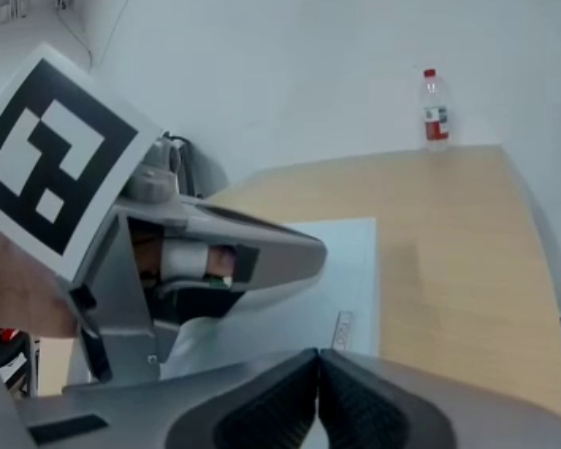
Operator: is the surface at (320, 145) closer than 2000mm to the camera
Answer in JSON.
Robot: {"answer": true}
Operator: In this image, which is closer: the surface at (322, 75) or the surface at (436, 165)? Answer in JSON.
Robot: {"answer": "surface at (436, 165)"}
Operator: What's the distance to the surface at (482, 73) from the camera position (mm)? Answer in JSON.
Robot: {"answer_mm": 437}
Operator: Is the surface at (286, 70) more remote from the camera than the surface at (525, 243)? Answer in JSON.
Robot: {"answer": true}
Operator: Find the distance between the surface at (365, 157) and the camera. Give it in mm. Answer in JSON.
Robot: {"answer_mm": 753}
